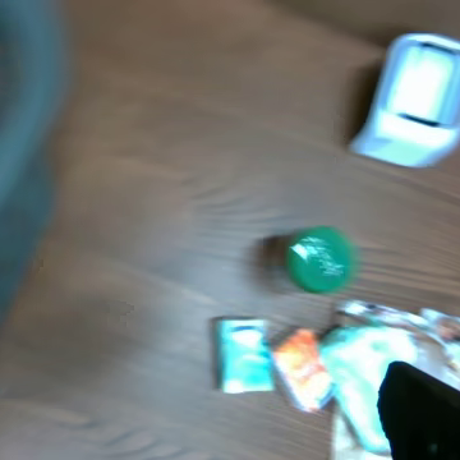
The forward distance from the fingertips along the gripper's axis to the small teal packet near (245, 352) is 0.259 m.
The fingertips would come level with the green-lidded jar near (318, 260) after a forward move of 0.274 m.
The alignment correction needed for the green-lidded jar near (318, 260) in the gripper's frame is 0.130 m right and 0.128 m down.
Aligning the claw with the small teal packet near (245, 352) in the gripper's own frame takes 0.065 m right and 0.229 m down.
